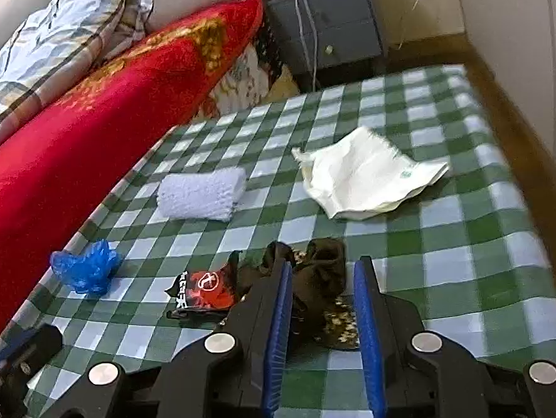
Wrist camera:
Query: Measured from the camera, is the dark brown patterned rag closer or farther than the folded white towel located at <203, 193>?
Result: closer
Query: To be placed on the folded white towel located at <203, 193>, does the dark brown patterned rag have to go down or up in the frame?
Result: up
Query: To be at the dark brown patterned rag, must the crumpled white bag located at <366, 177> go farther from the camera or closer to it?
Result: closer
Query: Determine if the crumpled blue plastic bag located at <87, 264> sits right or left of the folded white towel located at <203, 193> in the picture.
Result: left
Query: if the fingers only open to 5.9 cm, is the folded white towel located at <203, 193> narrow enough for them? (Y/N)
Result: Y
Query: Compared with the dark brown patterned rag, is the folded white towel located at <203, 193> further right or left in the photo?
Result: left
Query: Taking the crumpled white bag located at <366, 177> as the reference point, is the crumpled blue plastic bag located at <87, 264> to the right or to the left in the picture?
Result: left
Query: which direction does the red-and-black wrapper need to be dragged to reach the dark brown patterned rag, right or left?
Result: right
